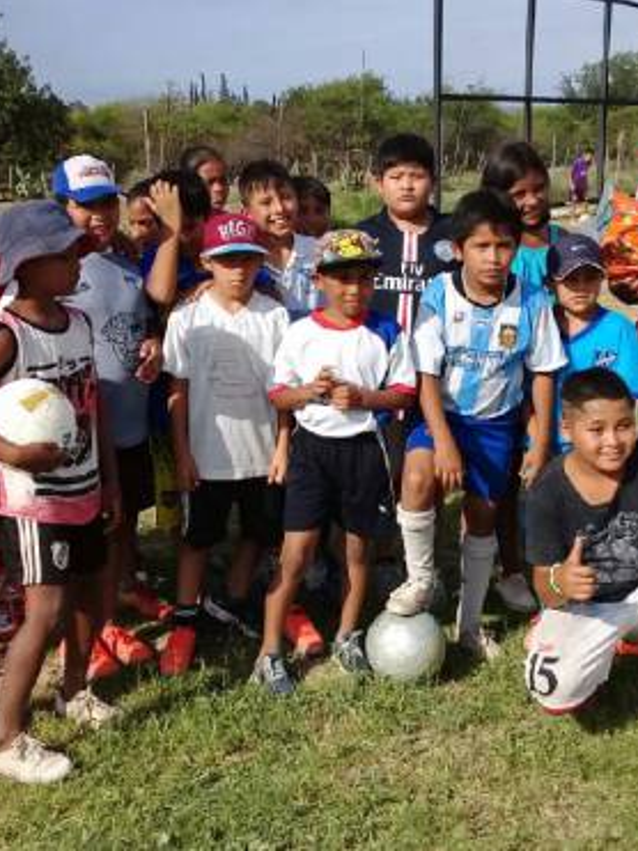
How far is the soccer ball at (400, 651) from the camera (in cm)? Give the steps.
Opposite edges: (364, 645), (446, 645)
Real size ≈ 31.0 cm
Size in pixels = 446 - 364 = 82 px
Focal length ≈ 1050 px
Depth = focal length · real size / size in pixels = 1050 · 31.0 / 82 = 397.0 cm
